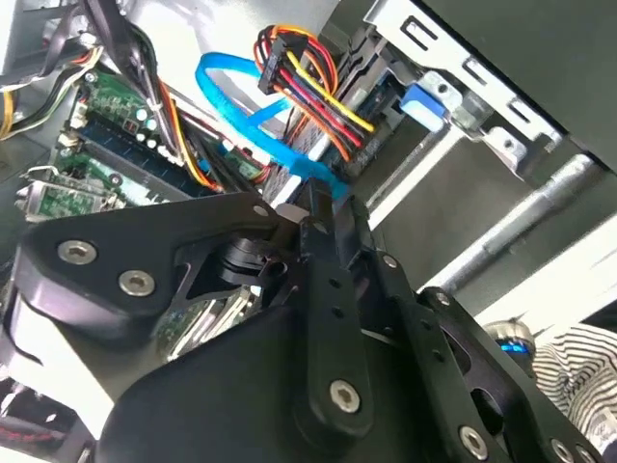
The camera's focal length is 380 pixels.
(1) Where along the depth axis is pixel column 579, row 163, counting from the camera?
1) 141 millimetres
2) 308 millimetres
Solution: 1)
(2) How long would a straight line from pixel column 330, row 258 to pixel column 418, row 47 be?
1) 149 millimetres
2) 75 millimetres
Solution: 2)
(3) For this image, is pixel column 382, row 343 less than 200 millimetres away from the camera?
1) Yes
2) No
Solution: 1)
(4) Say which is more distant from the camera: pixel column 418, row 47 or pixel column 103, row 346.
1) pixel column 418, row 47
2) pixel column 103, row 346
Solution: 1)
